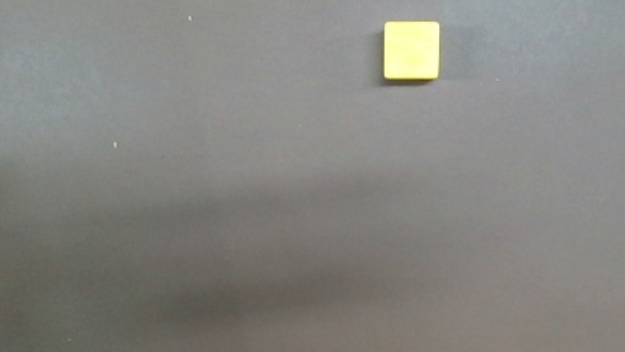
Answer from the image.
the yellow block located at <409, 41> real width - 5 centimetres
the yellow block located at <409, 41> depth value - 51 centimetres
